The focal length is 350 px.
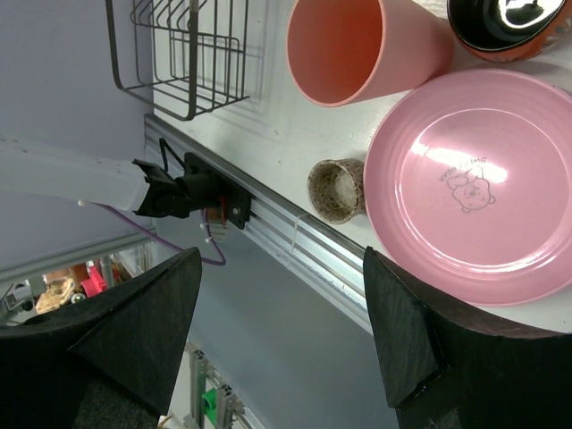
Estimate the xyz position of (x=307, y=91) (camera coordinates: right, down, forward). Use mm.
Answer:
(11, -91, 264)

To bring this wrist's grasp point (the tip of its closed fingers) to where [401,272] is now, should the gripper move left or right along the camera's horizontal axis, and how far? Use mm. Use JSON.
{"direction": "right", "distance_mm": 40}

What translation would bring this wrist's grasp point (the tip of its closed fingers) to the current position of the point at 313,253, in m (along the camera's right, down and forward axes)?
(0.034, 0.038, 0.338)

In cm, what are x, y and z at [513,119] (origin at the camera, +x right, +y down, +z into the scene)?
(17.4, -7.3, 27.3)

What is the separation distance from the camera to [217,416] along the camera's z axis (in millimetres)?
826

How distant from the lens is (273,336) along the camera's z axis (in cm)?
61.1

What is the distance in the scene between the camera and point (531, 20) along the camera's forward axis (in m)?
0.246

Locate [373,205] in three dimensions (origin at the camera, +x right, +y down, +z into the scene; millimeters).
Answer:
(84, -8, 367)

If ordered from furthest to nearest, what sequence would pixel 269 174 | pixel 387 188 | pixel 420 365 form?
pixel 269 174, pixel 387 188, pixel 420 365

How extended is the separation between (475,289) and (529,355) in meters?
0.309

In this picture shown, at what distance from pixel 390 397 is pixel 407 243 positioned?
27.1cm

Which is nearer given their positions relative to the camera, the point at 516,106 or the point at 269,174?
the point at 516,106

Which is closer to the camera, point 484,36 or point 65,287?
point 484,36

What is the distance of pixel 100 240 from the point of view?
2.762ft

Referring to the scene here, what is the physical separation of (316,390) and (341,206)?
31.9cm

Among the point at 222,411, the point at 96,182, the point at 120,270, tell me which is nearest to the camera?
the point at 96,182

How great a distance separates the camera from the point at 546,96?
0.803 ft

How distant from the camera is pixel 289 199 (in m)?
0.503

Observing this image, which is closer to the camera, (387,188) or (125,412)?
(125,412)

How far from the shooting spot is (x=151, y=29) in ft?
2.231

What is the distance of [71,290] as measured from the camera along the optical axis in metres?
1.304

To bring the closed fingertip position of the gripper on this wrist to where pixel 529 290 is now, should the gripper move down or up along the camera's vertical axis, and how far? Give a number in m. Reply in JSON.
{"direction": "down", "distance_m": 0.045}

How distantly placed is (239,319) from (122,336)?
25.00 inches

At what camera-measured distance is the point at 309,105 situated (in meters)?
0.431

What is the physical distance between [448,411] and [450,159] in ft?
0.947

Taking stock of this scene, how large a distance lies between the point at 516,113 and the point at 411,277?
0.234 meters

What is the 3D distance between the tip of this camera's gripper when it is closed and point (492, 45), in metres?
0.223
